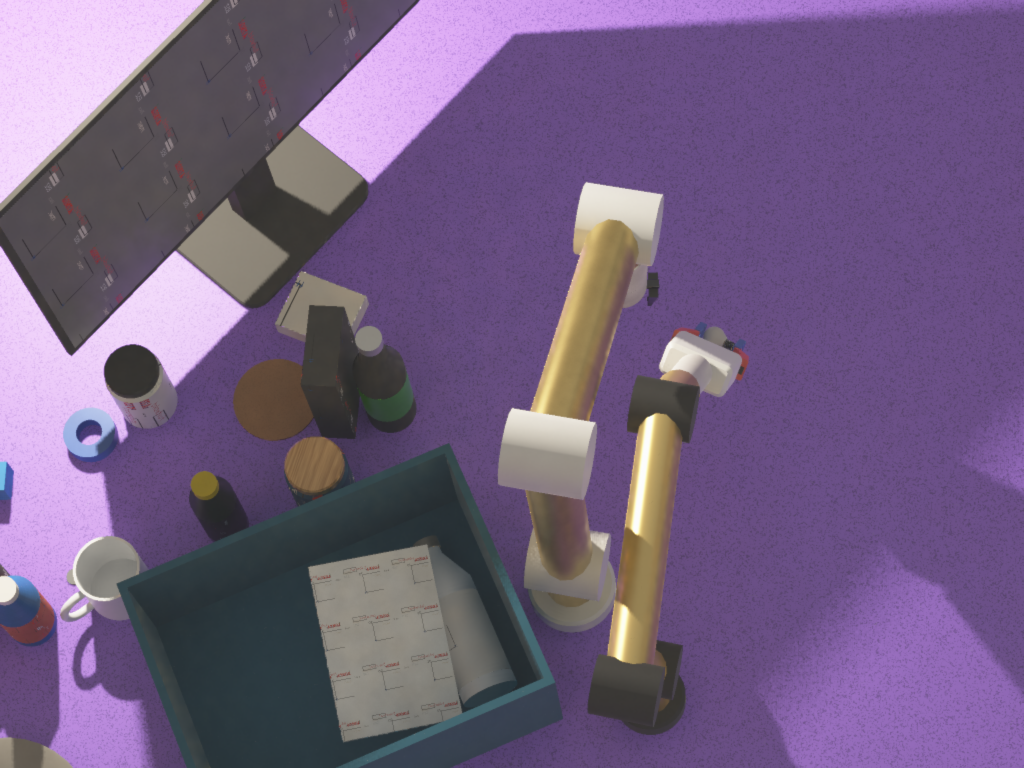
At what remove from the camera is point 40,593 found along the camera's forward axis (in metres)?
3.050

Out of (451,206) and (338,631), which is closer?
(338,631)

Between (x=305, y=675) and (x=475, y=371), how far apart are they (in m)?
0.418

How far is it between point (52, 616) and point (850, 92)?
115.4 cm

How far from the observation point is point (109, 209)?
2.927m

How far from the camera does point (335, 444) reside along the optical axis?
9.966ft

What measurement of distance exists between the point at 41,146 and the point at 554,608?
892 mm

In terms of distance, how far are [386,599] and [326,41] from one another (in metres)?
0.650

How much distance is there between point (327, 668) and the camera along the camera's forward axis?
306.4 cm

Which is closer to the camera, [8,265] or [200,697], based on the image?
[200,697]

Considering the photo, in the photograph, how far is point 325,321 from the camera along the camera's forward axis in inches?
119.01

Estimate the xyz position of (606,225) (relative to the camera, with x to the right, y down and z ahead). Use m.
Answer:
(0.099, -0.167, 2.797)

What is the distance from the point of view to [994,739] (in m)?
2.985

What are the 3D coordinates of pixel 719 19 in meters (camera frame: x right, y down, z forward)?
(0.259, -0.455, 3.325)

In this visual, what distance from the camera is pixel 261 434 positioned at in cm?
316.9

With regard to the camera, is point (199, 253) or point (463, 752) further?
point (199, 253)

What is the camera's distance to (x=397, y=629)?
9.830ft
